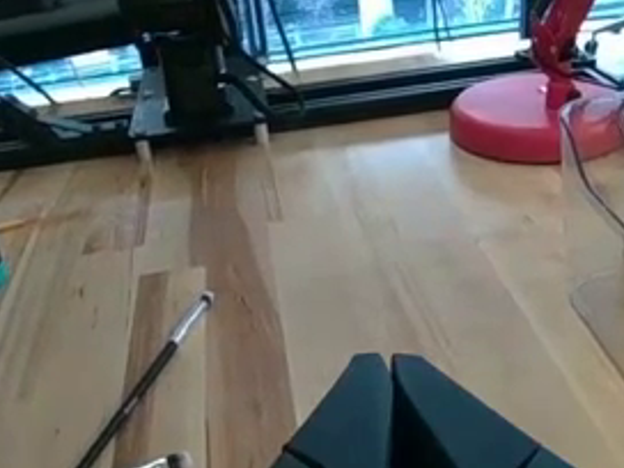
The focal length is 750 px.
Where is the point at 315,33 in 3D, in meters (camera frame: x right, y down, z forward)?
(0.019, -0.940, 3.517)

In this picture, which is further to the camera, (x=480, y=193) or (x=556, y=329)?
(x=480, y=193)

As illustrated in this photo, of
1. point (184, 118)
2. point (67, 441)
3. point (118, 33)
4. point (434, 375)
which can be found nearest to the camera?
point (434, 375)

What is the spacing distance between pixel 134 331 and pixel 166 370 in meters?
0.047

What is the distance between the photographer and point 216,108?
68.5cm

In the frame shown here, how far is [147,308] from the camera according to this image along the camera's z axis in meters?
0.458

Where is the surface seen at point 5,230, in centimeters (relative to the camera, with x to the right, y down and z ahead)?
(-23.4, -0.2, 57.2)

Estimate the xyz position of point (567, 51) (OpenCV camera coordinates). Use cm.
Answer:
(20.1, -14.3, 58.2)

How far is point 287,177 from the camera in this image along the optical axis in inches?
23.79

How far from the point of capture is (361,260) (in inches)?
18.94

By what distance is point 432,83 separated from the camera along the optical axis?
720 mm

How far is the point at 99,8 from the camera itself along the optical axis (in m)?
0.947

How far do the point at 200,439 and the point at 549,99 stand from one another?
406 mm

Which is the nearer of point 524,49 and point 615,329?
point 615,329

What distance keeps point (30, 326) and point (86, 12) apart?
601 millimetres

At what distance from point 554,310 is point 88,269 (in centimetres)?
30.4

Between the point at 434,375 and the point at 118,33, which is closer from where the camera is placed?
the point at 434,375

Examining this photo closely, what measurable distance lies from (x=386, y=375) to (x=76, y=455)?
0.977ft

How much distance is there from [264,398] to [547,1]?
1.270 feet

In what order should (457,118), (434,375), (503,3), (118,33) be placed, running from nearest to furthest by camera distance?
(434,375) < (457,118) < (118,33) < (503,3)

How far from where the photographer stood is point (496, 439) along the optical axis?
74mm

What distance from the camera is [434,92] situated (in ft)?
2.300

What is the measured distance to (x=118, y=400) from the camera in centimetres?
38.4
